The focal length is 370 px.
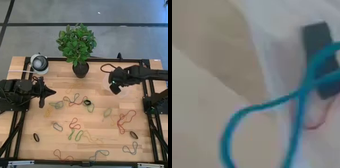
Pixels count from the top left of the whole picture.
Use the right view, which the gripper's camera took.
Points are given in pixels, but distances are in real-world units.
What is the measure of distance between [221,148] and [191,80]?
52 millimetres

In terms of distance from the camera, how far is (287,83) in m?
0.272

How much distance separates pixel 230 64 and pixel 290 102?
0.050 m

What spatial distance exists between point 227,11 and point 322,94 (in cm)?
8.9

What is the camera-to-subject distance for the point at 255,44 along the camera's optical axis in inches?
10.70

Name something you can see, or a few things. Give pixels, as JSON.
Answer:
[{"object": "dark band", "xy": [322, 61]}, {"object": "teal band", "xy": [298, 125]}]

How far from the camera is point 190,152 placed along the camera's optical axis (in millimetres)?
278

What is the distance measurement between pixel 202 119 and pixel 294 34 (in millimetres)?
87

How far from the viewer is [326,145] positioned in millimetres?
274

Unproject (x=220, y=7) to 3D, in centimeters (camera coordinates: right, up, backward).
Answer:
(-2.3, 5.3, -27.1)

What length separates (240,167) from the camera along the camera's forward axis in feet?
0.914

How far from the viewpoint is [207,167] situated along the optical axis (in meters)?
0.279

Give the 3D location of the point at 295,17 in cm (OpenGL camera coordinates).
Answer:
(2.8, 4.8, -26.9)

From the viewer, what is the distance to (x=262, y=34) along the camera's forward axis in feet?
0.889

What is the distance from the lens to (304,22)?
0.883ft
